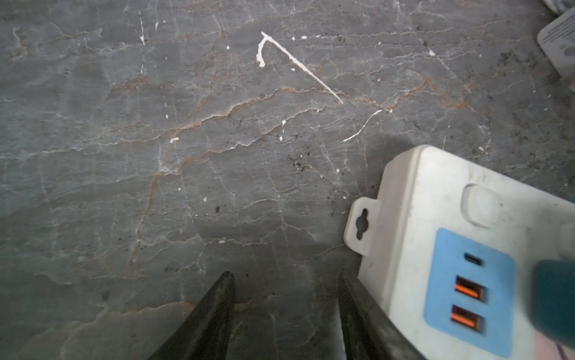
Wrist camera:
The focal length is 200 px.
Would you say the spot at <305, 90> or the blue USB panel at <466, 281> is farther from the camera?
It would be the spot at <305, 90>.
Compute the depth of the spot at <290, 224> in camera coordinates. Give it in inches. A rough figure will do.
That's 4 inches.
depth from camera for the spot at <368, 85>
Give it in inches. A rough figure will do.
It's about 5 inches away.
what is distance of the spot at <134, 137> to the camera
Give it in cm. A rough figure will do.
Approximately 11 centimetres.
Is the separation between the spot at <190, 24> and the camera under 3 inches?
no
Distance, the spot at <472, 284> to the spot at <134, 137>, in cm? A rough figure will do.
~17 centimetres
